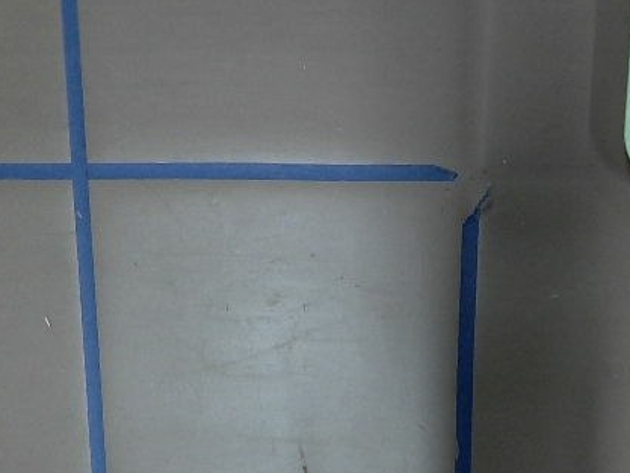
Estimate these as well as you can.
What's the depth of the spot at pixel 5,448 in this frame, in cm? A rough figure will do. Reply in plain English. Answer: About 48 centimetres.
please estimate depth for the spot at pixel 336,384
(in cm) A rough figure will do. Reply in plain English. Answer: The camera is 44 centimetres from the spot at pixel 336,384.
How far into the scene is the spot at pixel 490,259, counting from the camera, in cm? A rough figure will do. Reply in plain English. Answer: Depth: 42 centimetres.
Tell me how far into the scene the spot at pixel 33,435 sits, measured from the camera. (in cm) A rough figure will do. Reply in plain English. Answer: Somewhere near 47 centimetres.
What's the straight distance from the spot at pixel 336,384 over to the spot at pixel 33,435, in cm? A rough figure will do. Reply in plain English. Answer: I'd say 20 centimetres.
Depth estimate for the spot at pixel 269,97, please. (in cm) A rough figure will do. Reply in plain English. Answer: The camera is 43 centimetres from the spot at pixel 269,97.
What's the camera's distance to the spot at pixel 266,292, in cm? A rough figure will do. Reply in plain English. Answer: Somewhere near 44 centimetres.
